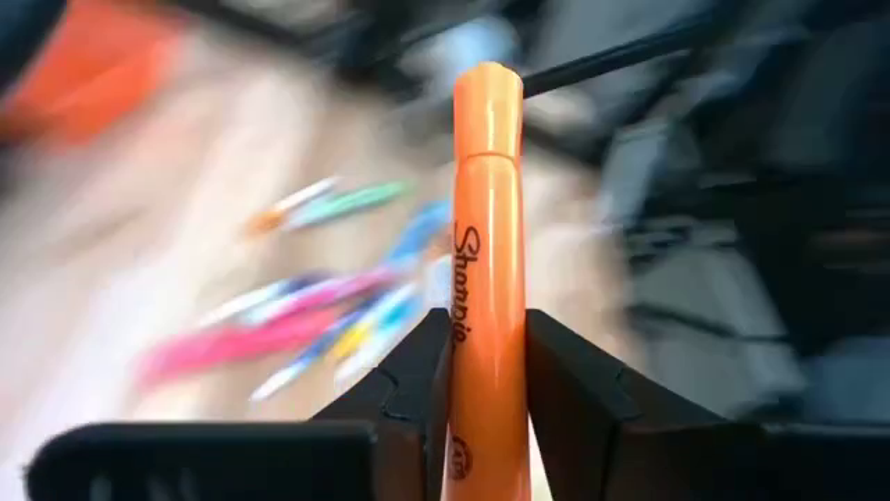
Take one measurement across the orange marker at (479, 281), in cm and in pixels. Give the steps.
Real size: about 1.5 cm
Edges: (452, 281), (523, 281)
Size in pixels = 523 - 452 = 71 px
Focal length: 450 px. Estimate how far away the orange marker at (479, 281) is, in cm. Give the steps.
Distance from the camera = focal length * real size / size in pixels = 450 * 1.5 / 71 = 9.5 cm
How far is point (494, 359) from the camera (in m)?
0.09
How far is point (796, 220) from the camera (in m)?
0.66
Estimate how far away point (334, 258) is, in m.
0.41
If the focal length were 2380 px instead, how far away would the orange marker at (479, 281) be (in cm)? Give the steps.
Distance from the camera = focal length * real size / size in pixels = 2380 * 1.5 / 71 = 50.3 cm
